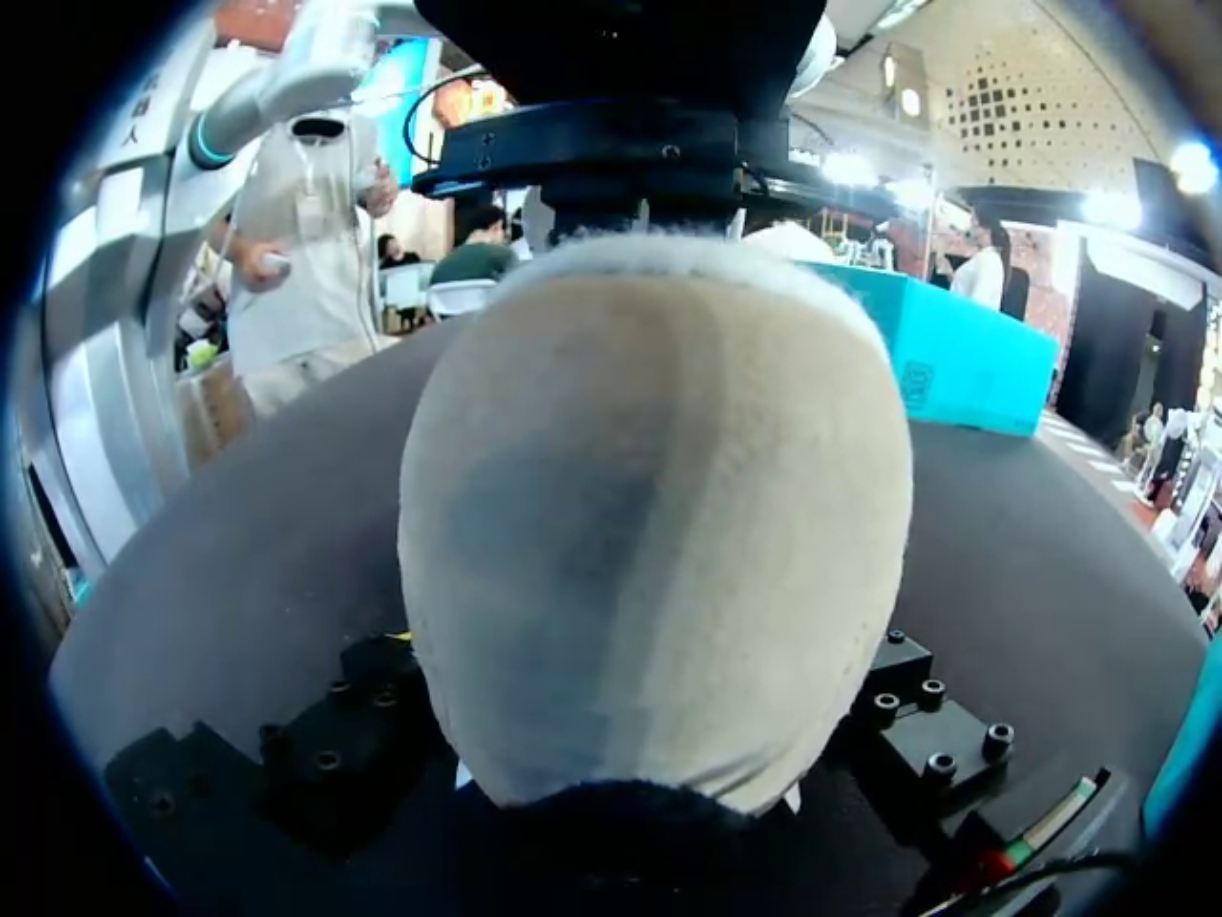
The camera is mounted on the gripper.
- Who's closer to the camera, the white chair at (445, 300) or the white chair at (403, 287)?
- The white chair at (445, 300)
